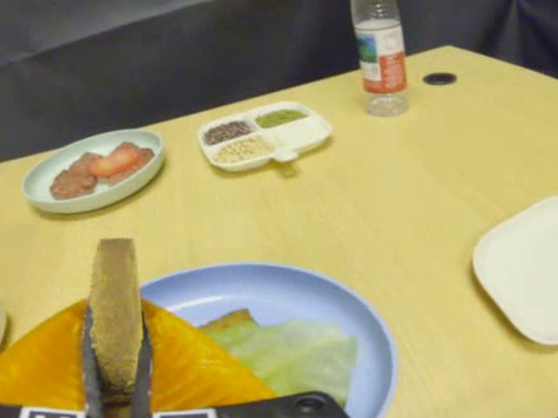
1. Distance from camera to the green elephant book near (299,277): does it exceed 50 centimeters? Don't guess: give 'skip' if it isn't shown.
skip
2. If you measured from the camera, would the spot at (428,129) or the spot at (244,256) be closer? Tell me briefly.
The spot at (244,256), by the look of it.
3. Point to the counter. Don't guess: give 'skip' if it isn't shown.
(425,192)
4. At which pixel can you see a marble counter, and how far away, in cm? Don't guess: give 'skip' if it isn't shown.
skip
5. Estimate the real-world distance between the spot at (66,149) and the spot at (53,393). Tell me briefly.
Somewhere around 55.8 centimeters.
